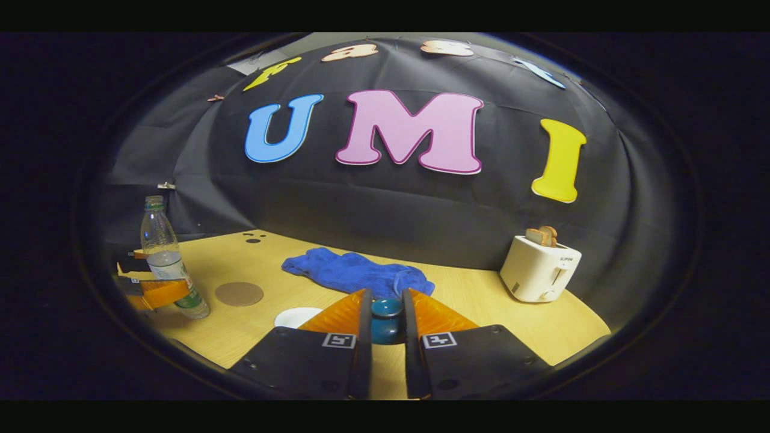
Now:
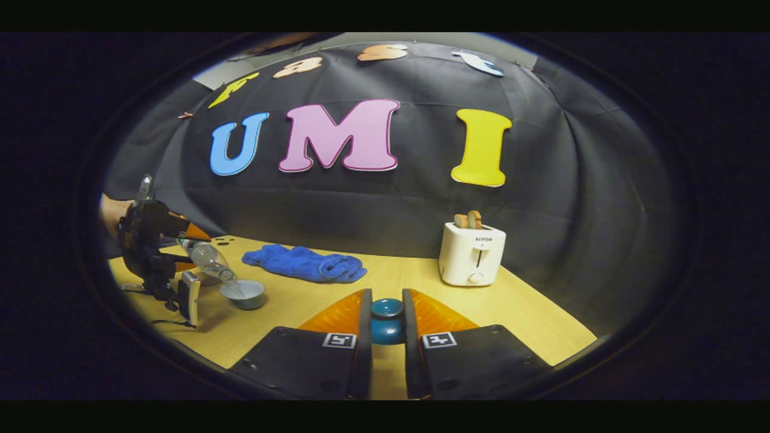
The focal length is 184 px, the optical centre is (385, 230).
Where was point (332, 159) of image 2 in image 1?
[406, 154]
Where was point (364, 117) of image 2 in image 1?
[445, 111]
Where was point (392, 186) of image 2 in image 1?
[469, 193]
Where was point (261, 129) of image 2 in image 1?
[313, 112]
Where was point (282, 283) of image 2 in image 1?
hidden
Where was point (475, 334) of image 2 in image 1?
on the gripper
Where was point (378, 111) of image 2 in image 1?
[460, 107]
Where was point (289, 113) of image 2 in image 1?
[350, 96]
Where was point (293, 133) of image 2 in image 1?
[356, 120]
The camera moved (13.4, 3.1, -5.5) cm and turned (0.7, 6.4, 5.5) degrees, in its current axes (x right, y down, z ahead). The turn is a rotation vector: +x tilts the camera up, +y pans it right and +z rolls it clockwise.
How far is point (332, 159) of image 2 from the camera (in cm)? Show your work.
In image 1: (406, 154)
Lens distortion: too large to triangulate
Depth ≈ 46.2 cm
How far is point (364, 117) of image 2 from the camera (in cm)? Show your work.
In image 1: (445, 111)
Lens distortion: too large to triangulate
Depth ≈ 41.1 cm
